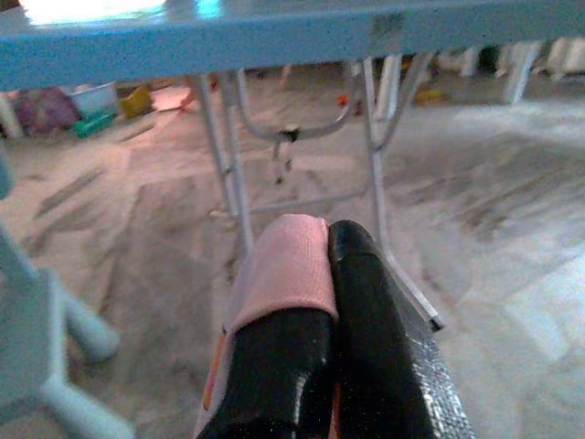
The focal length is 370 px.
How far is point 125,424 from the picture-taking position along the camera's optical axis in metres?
0.736

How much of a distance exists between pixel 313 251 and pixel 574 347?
1.021 meters

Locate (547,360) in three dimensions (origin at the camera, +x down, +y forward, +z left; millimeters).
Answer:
(320, 804, -564)

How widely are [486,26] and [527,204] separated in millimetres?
1037

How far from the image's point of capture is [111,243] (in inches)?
46.12

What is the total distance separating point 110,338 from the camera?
2.866 ft

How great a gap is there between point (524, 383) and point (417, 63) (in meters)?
0.690

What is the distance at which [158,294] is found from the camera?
1.000 m

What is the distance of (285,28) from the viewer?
305mm

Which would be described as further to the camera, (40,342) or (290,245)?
(40,342)

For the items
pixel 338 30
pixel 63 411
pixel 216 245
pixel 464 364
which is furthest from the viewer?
pixel 216 245

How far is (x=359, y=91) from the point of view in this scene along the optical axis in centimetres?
82.8

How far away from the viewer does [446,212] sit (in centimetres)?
118.0

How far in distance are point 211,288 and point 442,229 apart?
70.8 centimetres

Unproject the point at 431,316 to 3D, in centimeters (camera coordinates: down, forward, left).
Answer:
(23.9, 86.3, -33.0)

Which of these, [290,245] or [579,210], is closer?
[290,245]

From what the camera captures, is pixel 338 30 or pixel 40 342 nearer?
pixel 338 30

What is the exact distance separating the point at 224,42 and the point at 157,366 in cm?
77.7

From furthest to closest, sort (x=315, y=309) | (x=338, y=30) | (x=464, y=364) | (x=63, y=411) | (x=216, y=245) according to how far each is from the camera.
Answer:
1. (x=216, y=245)
2. (x=464, y=364)
3. (x=63, y=411)
4. (x=338, y=30)
5. (x=315, y=309)

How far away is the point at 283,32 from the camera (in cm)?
30.7

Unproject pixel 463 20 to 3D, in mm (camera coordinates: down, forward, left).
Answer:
(-176, 332, -156)

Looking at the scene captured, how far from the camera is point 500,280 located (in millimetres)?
965

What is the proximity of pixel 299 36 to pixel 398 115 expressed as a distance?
51.6 cm
